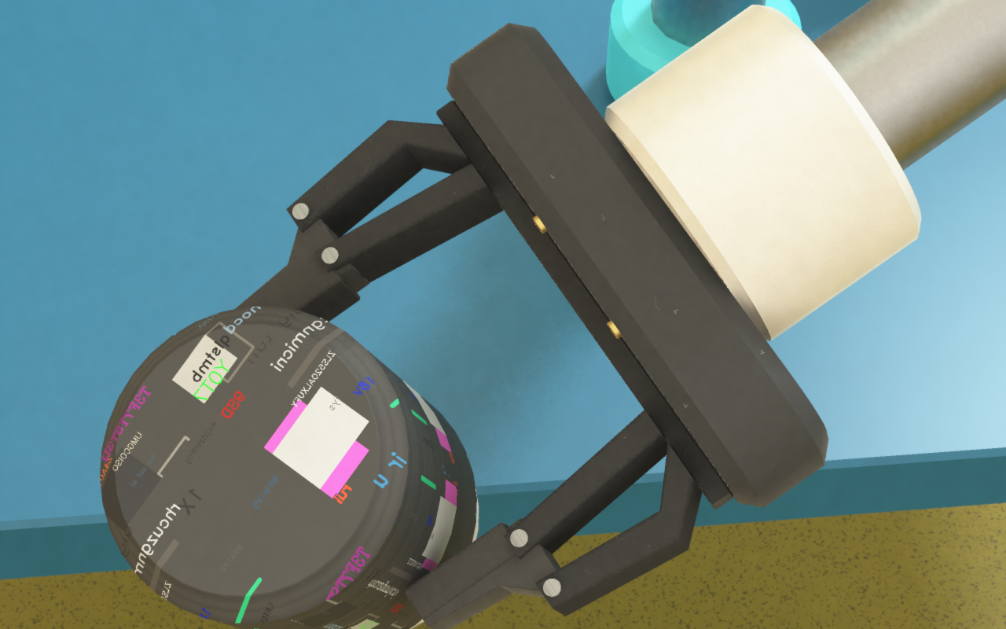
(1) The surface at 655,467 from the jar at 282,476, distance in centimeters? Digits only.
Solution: 21.0
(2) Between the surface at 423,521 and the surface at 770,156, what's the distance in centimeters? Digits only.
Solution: 12.4
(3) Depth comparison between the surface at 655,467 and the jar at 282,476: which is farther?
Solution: surface at 655,467
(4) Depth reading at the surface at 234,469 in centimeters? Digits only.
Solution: 51.5
